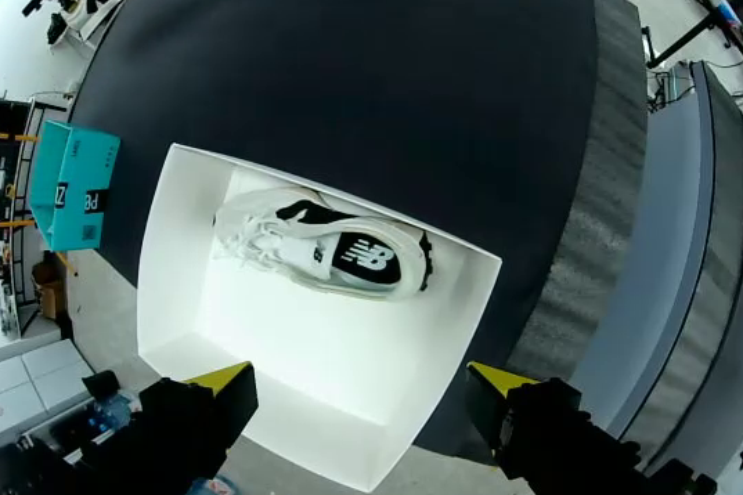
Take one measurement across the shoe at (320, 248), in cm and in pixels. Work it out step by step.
True span ≈ 8.8 cm
Edges: (308, 286), (334, 210)
Span in pixels = √((334 − 308)² + (286 − 210)²) = 80 px
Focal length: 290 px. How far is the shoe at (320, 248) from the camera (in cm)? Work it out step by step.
Depth = focal length × true span / span in pixels = 290 × 8.8 / 80 = 31.9 cm
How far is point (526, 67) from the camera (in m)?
0.310
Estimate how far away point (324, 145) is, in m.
0.384
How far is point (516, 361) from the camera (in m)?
0.355
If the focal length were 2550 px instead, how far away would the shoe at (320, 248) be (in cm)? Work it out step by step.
Depth = focal length × true span / span in pixels = 2550 × 8.8 / 80 = 280.5 cm
